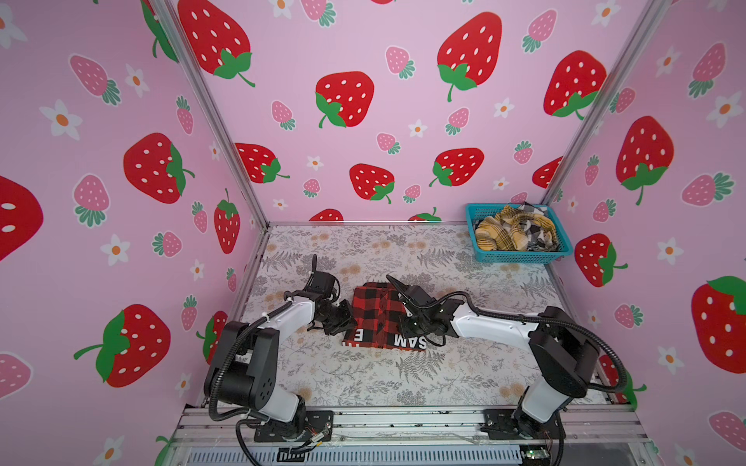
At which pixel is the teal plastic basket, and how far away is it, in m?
(501, 233), 1.058 m
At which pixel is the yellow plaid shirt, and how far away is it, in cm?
(504, 231), 105.9 cm
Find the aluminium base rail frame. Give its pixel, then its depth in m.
(194, 436), 0.744 m
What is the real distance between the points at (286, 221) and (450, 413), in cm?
97.5
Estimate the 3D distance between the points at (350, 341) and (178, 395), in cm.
47.4
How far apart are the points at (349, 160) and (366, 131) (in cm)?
13.0
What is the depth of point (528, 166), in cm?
106.5
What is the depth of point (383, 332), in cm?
86.8
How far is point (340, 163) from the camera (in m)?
1.06
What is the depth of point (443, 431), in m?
0.75
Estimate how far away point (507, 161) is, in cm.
105.2
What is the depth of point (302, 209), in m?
1.21
